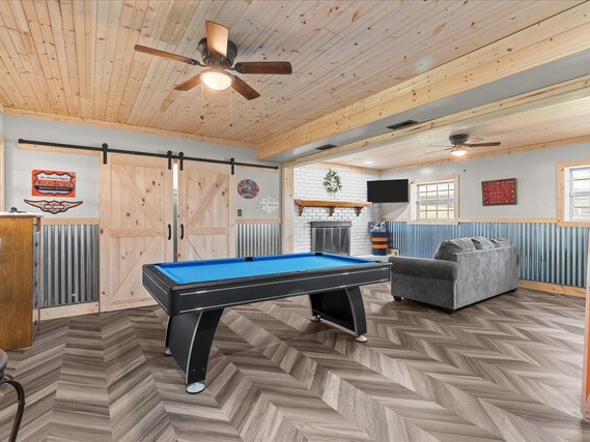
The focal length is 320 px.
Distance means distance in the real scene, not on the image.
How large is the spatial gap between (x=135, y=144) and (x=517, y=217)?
6.70 meters

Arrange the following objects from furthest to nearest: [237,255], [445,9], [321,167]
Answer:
[321,167]
[237,255]
[445,9]

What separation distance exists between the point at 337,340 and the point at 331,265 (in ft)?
2.56

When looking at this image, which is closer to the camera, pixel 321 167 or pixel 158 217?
pixel 158 217

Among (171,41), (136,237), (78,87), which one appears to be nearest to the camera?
(171,41)

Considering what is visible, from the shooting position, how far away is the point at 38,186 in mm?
4110

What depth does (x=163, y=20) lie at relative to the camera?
2231mm

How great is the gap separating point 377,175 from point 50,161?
278 inches

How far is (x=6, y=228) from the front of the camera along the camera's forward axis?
3147mm

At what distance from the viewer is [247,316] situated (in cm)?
416

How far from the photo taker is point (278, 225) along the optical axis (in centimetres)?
610

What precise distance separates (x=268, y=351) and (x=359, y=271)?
1157 mm

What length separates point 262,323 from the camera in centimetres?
387

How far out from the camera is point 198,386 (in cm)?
238

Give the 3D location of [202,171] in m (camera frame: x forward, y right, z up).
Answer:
(5.23, -1.50, 0.81)

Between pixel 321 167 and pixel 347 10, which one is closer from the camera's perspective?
pixel 347 10

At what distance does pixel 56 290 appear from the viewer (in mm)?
4151

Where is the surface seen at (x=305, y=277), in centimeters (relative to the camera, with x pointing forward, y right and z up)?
(272, 9, -48)

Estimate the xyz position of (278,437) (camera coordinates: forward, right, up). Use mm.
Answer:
(1883, -97, -1268)

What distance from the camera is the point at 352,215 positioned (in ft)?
26.8

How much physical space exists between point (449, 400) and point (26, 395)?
9.80 feet

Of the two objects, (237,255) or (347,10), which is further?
(237,255)

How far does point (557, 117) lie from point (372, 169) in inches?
175
